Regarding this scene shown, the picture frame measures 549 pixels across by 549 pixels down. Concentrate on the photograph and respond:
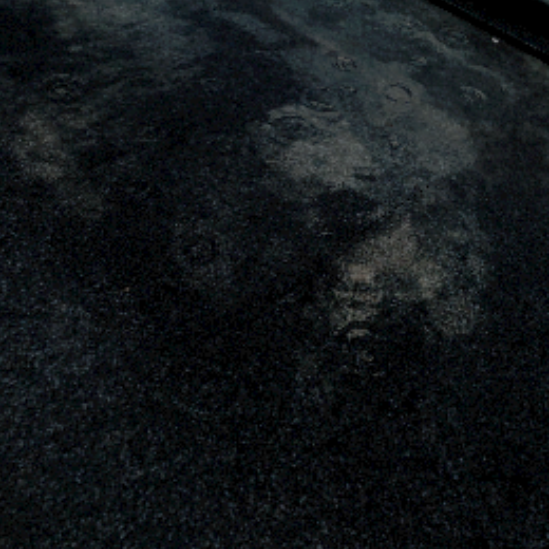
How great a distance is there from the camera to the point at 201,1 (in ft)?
17.2

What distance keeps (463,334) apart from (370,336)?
47cm

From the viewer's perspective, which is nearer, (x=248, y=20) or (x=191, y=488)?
(x=191, y=488)

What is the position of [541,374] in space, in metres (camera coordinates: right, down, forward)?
(1.27, 0.45, 3.18)

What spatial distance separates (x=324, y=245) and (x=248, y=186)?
0.59m

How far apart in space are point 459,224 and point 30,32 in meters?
3.19

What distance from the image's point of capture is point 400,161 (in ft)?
13.6

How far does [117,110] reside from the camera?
13.7 ft

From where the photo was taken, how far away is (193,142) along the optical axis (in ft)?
13.3

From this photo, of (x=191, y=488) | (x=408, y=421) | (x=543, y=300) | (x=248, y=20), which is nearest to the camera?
(x=191, y=488)

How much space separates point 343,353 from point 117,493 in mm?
1110

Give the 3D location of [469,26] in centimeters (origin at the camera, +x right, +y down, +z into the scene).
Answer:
(170, -217, 553)

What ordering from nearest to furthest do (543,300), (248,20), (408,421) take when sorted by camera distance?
(408,421) → (543,300) → (248,20)

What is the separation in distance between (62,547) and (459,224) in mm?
2525

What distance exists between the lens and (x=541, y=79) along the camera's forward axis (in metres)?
5.06

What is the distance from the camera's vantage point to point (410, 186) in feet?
13.1

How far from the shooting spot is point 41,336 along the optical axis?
9.98 feet

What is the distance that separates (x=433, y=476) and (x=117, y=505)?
4.01 feet

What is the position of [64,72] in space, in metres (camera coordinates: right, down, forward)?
(-1.35, -1.34, 4.36)

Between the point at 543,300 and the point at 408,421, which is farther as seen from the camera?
the point at 543,300

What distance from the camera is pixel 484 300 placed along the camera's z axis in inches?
136

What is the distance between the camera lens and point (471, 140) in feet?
14.4
